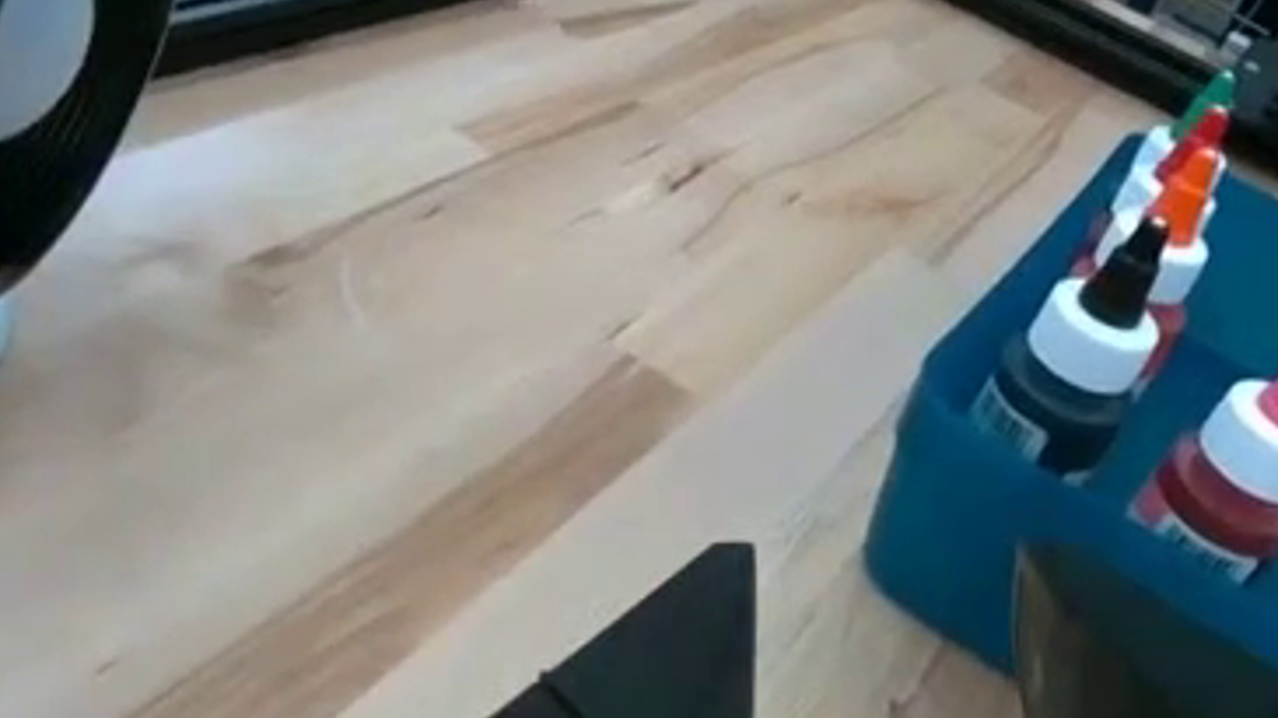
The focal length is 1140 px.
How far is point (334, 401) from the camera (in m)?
0.306
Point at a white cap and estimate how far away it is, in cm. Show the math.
Location: (1090, 351)
Opposite edges: (1041, 315), (1140, 367)
Size in the image = √((1140 - 1041)² + (367 - 315)²) = 112 px
True size ≈ 2.6 cm
Distance from the camera = focal length × true size / size in the image = 1140 × 2.6 / 112 = 26.5 cm
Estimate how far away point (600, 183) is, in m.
0.434
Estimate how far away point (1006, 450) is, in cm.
26.8
